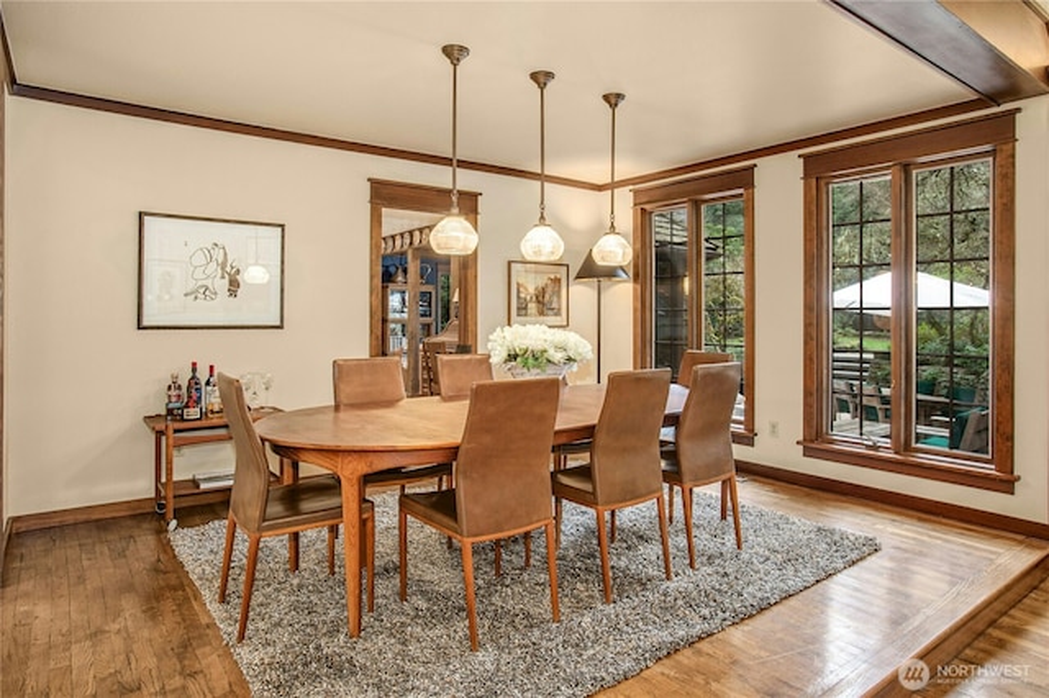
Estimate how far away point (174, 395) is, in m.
3.900
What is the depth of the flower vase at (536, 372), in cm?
343.8
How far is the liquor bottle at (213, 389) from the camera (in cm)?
397.5
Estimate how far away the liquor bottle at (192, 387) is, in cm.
389.6
